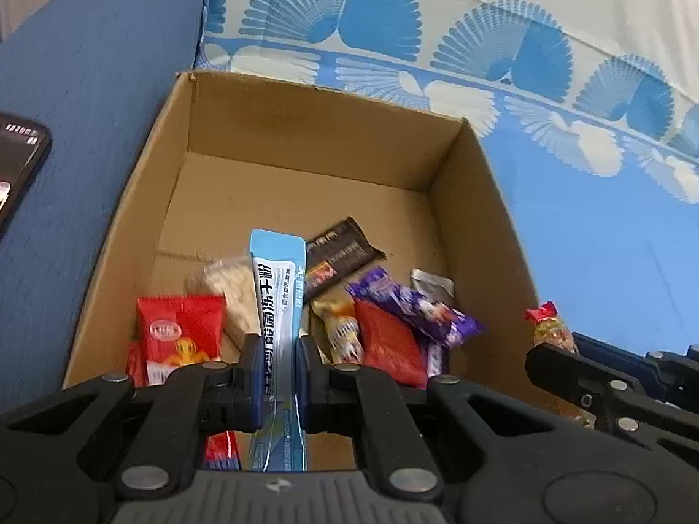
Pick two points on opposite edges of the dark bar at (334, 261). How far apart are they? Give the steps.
Actual size ≈ 4.9 cm
Edge pixels: (319, 234), (346, 281)
Size in pixels = √((346 - 319)² + (281 - 234)²) = 54 px
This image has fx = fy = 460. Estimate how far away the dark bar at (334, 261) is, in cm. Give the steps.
Distance from the camera = focal length · actual size / size in pixels = 460 · 4.9 / 54 = 41.7 cm
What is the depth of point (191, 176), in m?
0.45
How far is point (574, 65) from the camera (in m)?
0.65
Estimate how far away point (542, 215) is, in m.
0.54
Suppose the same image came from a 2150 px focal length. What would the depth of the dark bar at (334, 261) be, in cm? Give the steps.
Distance from the camera = focal length · actual size / size in pixels = 2150 · 4.9 / 54 = 195.1 cm
